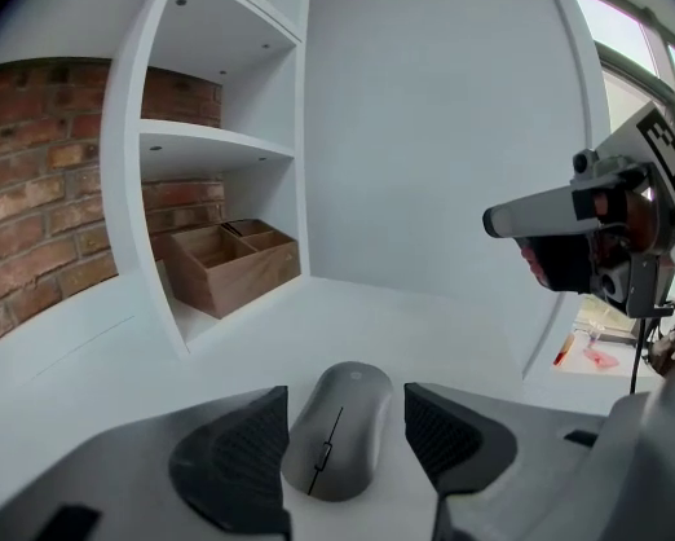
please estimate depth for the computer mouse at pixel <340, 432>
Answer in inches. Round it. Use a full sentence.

The computer mouse at pixel <340, 432> appears at a camera distance of 4in.

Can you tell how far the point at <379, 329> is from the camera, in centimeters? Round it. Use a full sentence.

The estimated depth of the point at <379, 329> from the camera is 24cm.

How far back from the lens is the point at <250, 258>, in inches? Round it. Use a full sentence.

The z-distance from the camera to the point at <250, 258> is 11in.

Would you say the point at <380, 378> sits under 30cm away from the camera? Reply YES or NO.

YES

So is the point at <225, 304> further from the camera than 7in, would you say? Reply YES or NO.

YES

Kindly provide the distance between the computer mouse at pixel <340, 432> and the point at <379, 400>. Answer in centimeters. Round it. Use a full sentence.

A string stretched from the computer mouse at pixel <340, 432> to the point at <379, 400> would measure 4cm.

